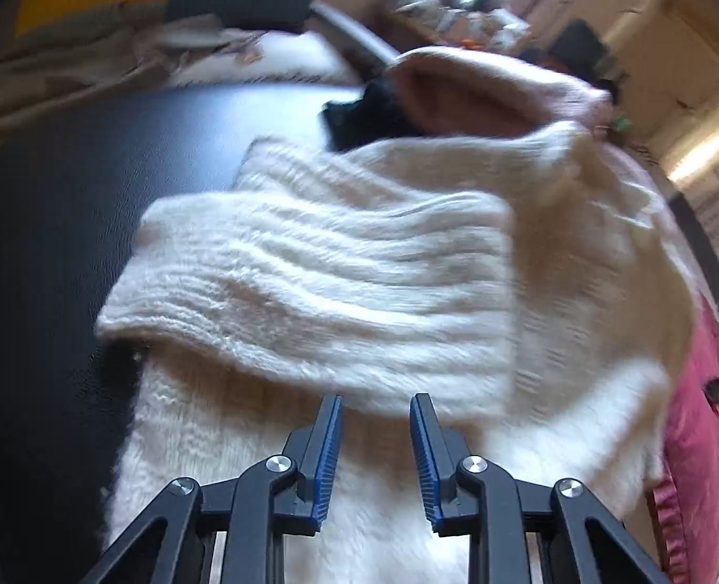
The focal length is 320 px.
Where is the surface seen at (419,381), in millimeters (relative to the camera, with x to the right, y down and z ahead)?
(24, 36, 124)

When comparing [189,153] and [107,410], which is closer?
[107,410]

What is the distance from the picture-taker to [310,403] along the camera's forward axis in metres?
0.133

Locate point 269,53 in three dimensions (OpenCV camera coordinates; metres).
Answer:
(-0.180, -0.465, 0.485)

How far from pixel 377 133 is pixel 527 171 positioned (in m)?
0.136

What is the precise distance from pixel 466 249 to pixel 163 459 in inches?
6.47

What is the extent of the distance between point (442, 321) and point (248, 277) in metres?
0.085

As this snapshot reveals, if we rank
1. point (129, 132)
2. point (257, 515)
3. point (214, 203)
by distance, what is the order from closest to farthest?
point (257, 515)
point (214, 203)
point (129, 132)

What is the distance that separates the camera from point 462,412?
11.9 cm

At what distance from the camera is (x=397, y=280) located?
0.478ft

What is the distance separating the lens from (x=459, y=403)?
120 mm

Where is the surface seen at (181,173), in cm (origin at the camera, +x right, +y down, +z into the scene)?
(-13.0, -8.8, 20.0)

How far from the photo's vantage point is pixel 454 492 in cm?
6.8

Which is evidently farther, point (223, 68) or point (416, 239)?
point (223, 68)

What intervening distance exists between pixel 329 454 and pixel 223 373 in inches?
2.71

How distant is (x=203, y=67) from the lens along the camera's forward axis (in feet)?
1.343

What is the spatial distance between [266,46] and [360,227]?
59.5 cm

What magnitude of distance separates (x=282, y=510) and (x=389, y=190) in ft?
0.528

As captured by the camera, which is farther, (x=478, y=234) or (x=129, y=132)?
(x=129, y=132)

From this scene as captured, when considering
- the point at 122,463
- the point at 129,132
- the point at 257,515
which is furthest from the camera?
the point at 129,132

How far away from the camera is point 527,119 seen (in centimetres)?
19.6

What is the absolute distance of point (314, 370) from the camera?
0.416 ft

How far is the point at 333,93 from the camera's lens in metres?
0.332
